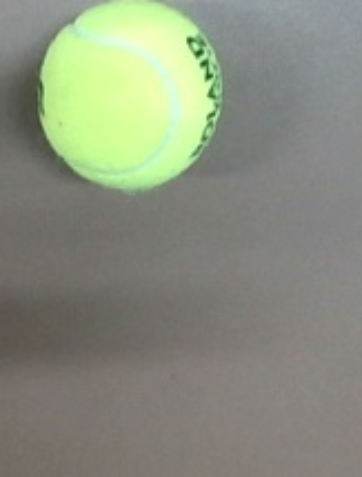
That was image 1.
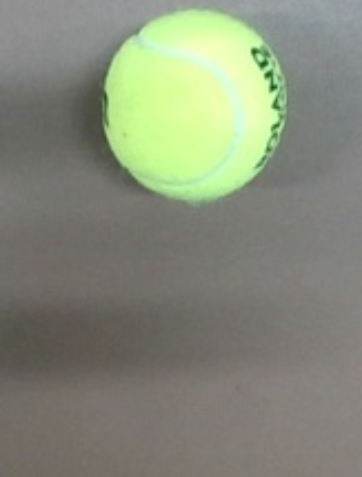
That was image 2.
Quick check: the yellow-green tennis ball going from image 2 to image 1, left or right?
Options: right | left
left
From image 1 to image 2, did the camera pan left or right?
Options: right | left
left
